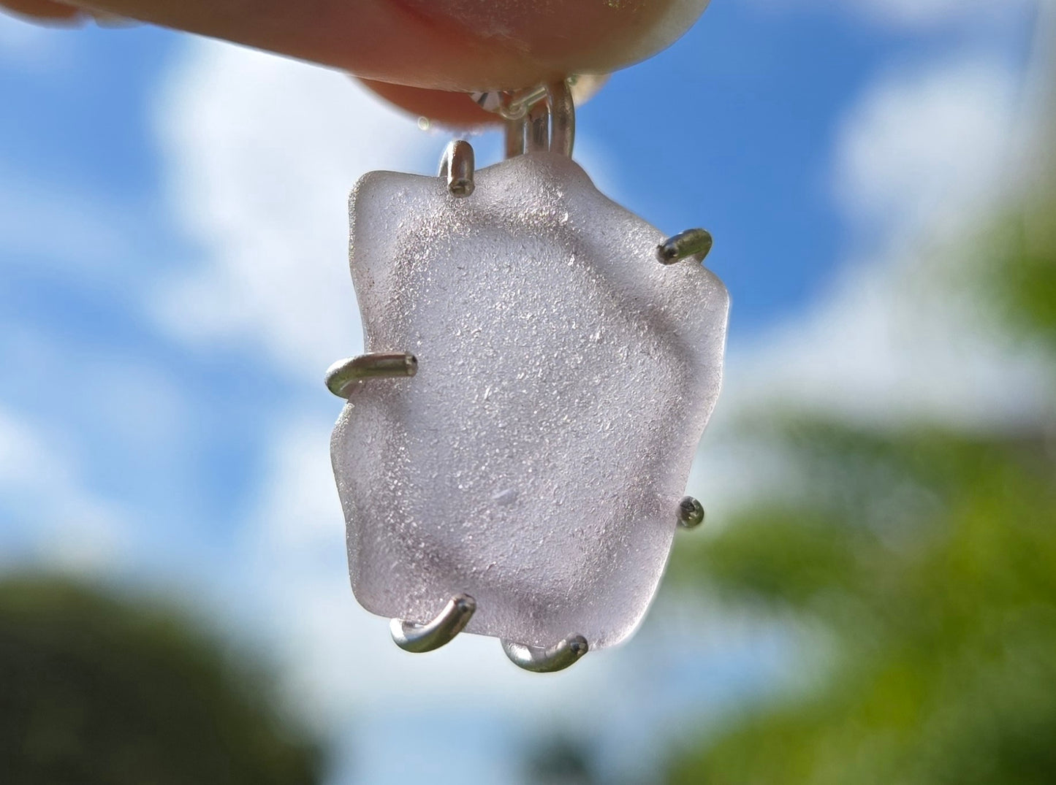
What is the depth value of the pendant located at (521, 399)?
(a) 2.1 centimeters
(b) 3.6 centimeters
(c) 6.2 centimeters
(d) 10.7 centimeters
=> (c)
Is the sterling silver setting located at (342, 377) nearer than 3 centimeters to the camera or not?
(a) Yes
(b) No
=> (b)
how far away is the silver prong located at (547, 654) from the camera in this shot
(a) 3.0 centimeters
(b) 6.2 centimeters
=> (b)
